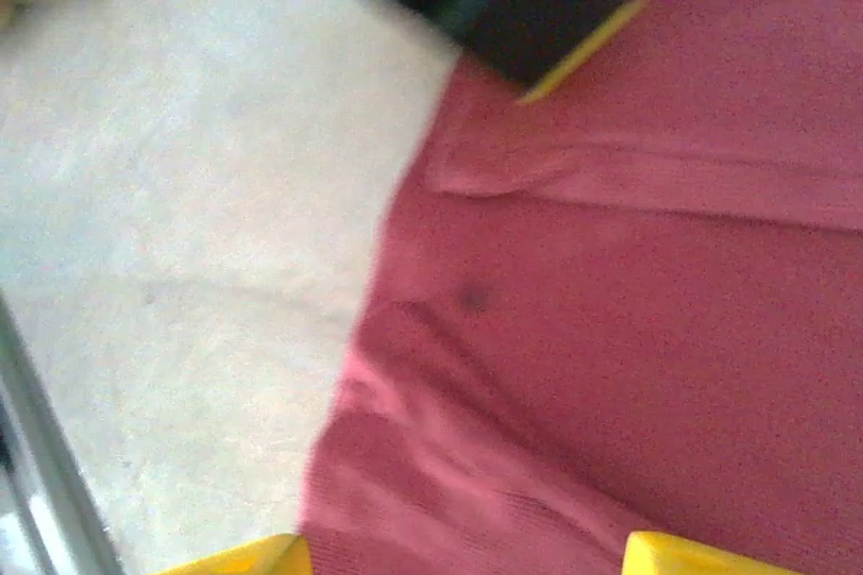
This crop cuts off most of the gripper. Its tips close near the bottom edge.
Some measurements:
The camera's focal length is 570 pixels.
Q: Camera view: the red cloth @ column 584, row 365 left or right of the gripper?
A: Right
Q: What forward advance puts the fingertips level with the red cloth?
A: About 7.9 centimeters
